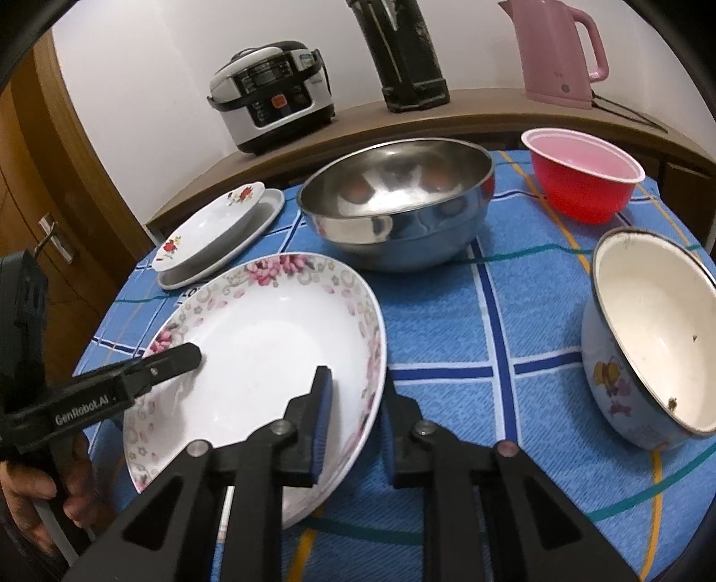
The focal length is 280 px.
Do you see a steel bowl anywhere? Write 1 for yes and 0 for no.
1
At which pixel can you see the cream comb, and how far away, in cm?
Not found
